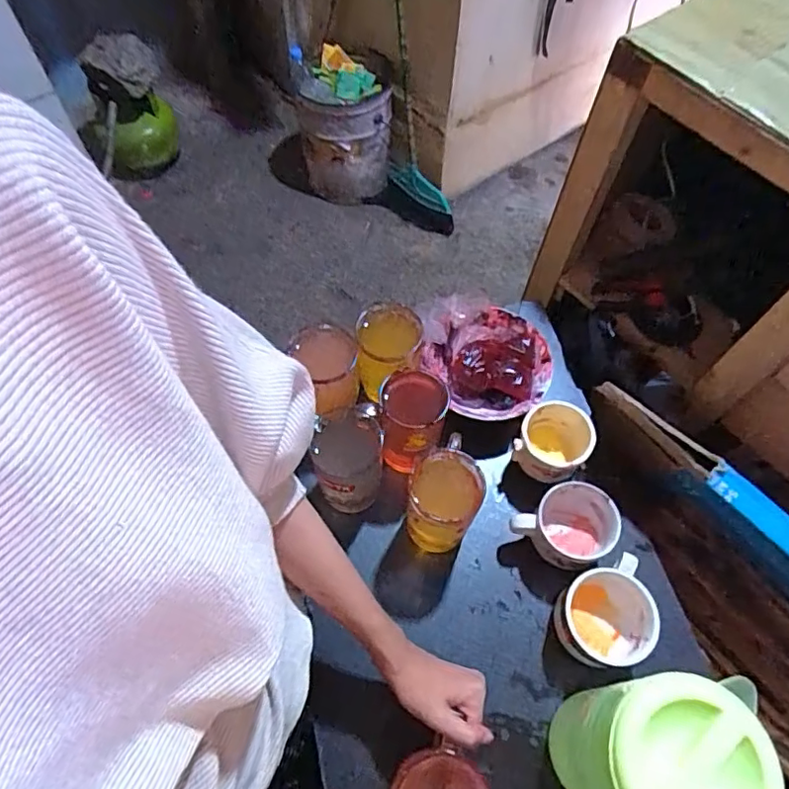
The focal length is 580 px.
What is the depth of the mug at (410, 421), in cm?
62.9
